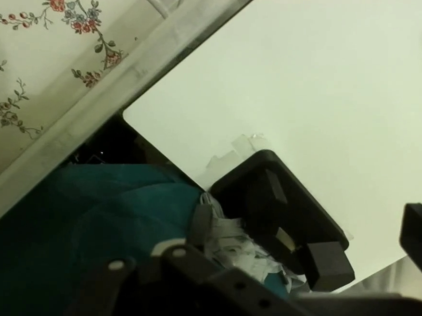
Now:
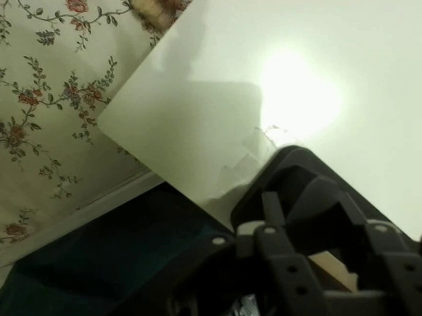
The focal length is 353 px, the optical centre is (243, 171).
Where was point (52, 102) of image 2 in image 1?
out of view
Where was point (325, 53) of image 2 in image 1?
out of view
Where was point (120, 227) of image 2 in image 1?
[23, 242]
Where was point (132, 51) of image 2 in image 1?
out of view
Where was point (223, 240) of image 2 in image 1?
on the gripper
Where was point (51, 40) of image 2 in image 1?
out of view
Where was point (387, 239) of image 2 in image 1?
on the gripper
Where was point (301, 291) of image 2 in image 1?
on the gripper
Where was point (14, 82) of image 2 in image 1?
out of view
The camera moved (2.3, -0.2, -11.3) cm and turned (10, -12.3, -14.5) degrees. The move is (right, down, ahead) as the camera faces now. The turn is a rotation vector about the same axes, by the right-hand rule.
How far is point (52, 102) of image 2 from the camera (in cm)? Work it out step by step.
Match in image 1: out of view, so can't triangulate
Estimated depth ≈ 47.0 cm
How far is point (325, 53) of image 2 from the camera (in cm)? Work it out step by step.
Match in image 1: out of view, so can't triangulate
Estimated depth ≈ 18.0 cm
